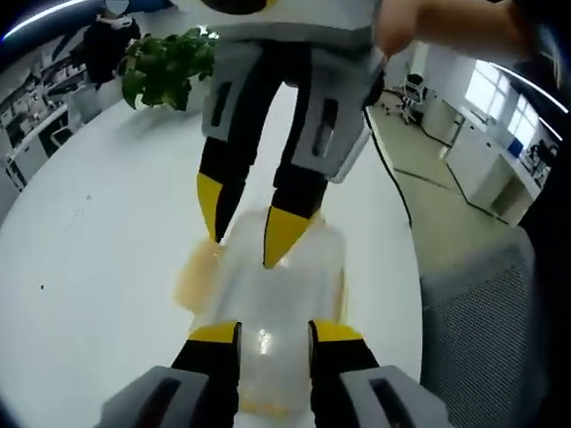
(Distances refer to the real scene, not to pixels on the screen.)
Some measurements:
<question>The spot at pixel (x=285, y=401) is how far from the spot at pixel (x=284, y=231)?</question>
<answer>Approximately 0.174 m.</answer>
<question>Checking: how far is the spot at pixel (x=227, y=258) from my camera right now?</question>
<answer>Approximately 0.245 m.</answer>
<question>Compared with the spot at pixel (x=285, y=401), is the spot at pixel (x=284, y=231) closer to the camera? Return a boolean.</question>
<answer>True</answer>
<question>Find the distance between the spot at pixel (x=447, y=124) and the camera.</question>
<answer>Approximately 2.335 m.</answer>
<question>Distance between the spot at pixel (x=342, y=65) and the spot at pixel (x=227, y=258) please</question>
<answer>Approximately 0.230 m.</answer>
